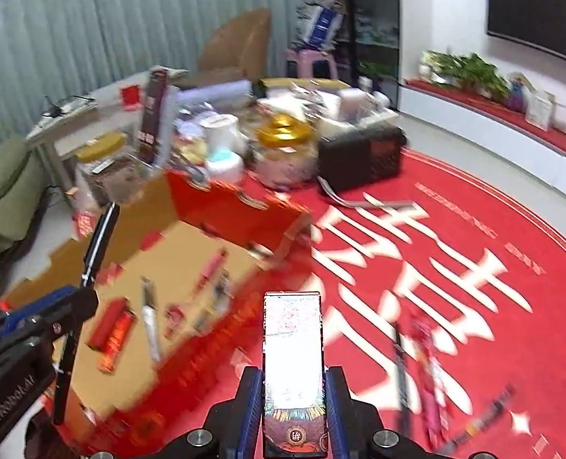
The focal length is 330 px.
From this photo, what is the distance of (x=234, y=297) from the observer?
0.24 m

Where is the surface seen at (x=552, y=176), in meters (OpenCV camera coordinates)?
(1.298, -0.342, 1.186)

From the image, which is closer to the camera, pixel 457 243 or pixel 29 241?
pixel 457 243

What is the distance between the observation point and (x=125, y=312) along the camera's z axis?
0.33 m

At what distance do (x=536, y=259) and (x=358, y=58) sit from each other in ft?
7.31

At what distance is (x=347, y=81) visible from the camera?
7.568 feet

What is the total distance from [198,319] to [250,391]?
0.25 m

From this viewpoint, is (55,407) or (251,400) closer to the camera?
(251,400)

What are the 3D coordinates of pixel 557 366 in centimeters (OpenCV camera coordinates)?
(29.4, 12.7, 23.1)

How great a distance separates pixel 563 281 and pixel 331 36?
233.8 cm

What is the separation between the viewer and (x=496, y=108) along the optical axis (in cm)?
143.5

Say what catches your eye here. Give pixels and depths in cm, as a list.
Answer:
- red round mat [555,354]: 24.2 cm
- cardboard box [66,268]: 34.6 cm
- small flat patterned box [293,354]: 11.3 cm

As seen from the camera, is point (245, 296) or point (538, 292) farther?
point (538, 292)

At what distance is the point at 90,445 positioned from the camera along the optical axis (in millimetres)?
157

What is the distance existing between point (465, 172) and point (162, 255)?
1.806 ft

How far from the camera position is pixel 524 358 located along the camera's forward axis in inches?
9.75

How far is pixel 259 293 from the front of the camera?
0.897 ft

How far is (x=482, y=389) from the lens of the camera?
232 mm
